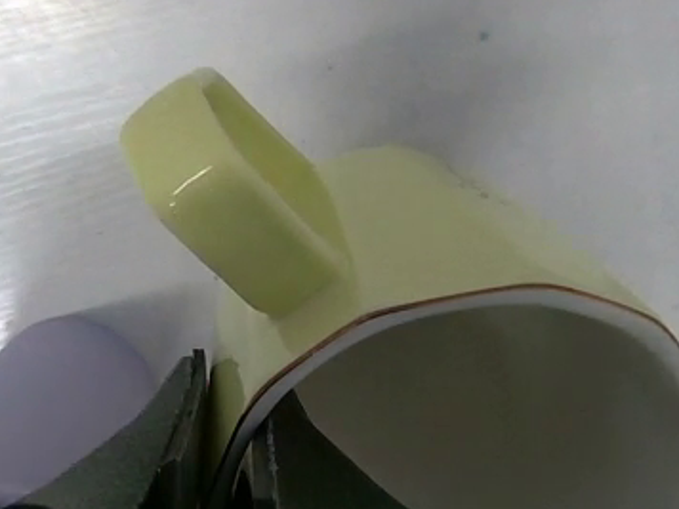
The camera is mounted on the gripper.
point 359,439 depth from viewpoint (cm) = 17
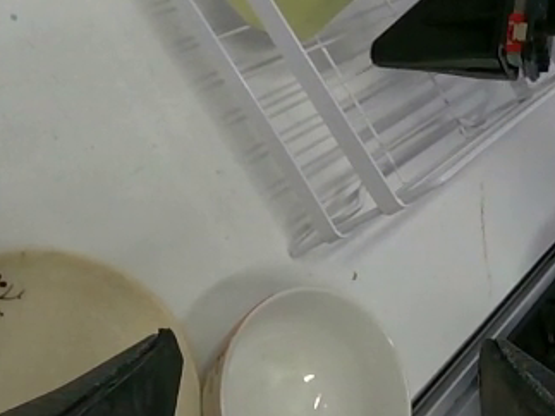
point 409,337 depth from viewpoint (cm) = 46
